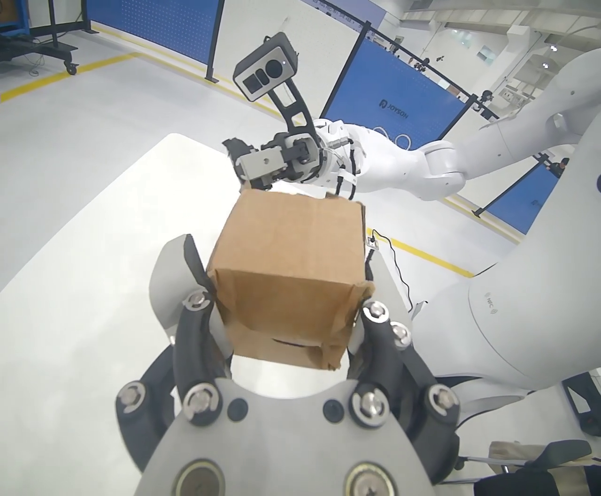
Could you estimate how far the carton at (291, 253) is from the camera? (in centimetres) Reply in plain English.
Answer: Relative to the camera, the carton at (291, 253) sits at a depth of 10.0 cm.
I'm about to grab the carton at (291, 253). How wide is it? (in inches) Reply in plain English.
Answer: The carton at (291, 253) is approximately 2.8 in in width.
